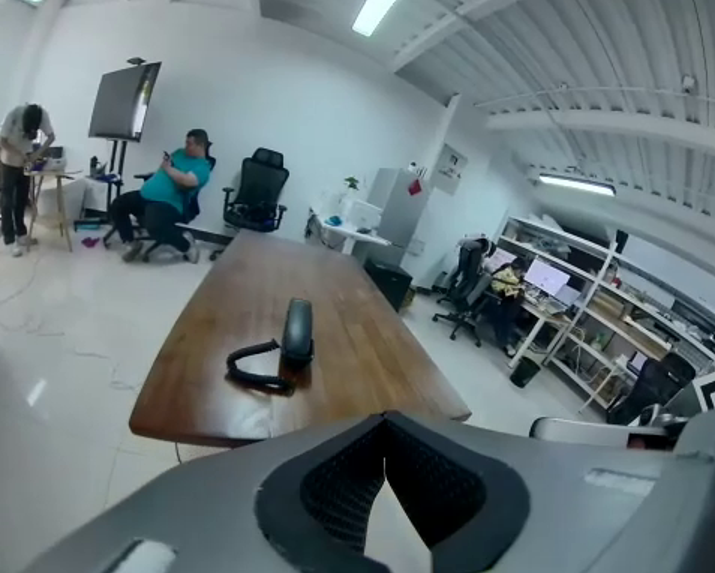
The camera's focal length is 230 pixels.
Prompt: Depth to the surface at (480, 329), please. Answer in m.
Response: ~2.712m

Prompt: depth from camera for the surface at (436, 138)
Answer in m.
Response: ~2.401m

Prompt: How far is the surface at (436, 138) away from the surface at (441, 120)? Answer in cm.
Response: ~27.4cm

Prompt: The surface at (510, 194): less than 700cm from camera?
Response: Yes

